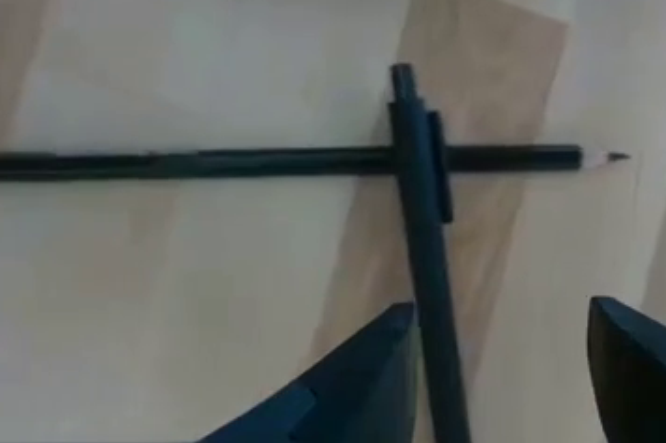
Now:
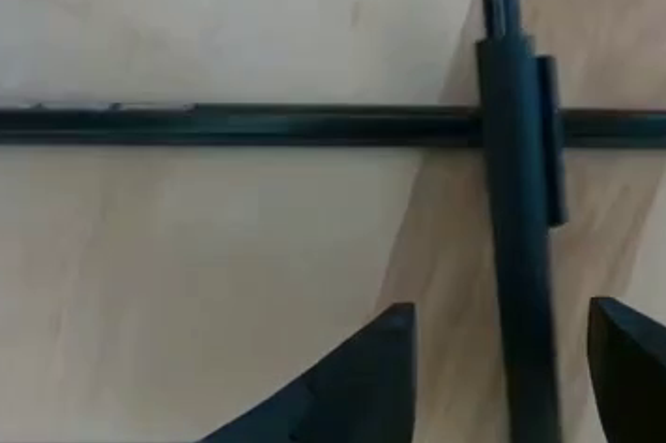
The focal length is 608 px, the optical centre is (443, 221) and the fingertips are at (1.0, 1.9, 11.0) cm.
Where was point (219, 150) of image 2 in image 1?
[216, 182]
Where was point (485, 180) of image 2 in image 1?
[398, 198]
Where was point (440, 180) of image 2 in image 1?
[368, 199]
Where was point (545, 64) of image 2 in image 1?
[434, 117]
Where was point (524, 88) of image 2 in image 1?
[420, 133]
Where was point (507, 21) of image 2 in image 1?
[407, 90]
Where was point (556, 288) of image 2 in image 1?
[452, 281]
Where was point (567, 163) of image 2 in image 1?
[454, 184]
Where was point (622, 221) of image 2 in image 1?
[497, 226]
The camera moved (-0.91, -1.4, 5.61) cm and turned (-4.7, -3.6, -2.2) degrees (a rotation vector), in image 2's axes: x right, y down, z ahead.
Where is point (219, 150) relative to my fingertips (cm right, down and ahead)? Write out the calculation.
In image 1: (216, 182)
Lens distortion: small
With the camera's turn undone = (216, 182) rotated by (4.7, 3.6, 2.2) degrees = (259, 125)
Shift in x = 259 - 219 = 40 px
Pixels from centre = 259 - 443 = -184 px
Depth = (focal length * move right - pixels from centre * move ahead) / shift = (608 * (-0.91) - (-184) * 5.61) / 40 = (-553.28 - (-1032.24)) / 40 = 478.96 / 40 = 12.0 cm
Right of the camera = (x - centre x) * depth / focal length = (219 - 443) * 12.0 / 608 = -4.4 cm
Down from the camera = (y - centre y) * depth / focal length = (150 - 221) * 12.0 / 608 = -1.4 cm
Offset = (right, down, depth) - fingertips = (-4.4, -1.4, 12.0) - (1.0, 1.9, 11.0) = (-5.4, -3.3, 1.0) cm
If I closed now, would that point be between the fingertips? no
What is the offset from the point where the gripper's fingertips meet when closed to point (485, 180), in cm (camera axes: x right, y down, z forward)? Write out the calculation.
In image 1: (398, 198)
Lens distortion: small
With the camera's turn undone = (398, 198) rotated by (4.7, 3.6, 2.2) degrees = (438, 147)
Shift in x = 438 - 485 = -47 px
Pixels from centre = 438 - 443 = -5 px
Depth = (focal length * move right - pixels from centre * move ahead) / shift = (608 * (-0.91) - (-5) * 5.61) / (-47) = (-553.28 - (-28.05)) / (-47) = -525.23 / (-47) = 11.2 cm
Right of the camera = (x - centre x) * depth / focal length = (485 - 443) * 11.2 / 608 = 0.8 cm
Down from the camera = (y - centre y) * depth / focal length = (180 - 221) * 11.2 / 608 = -0.8 cm
Offset = (right, down, depth) - fingertips = (0.8, -0.8, 11.2) - (1.0, 1.9, 11.0) = (-0.2, -2.7, 0.2) cm
If I closed now, would that point be between the fingertips? no
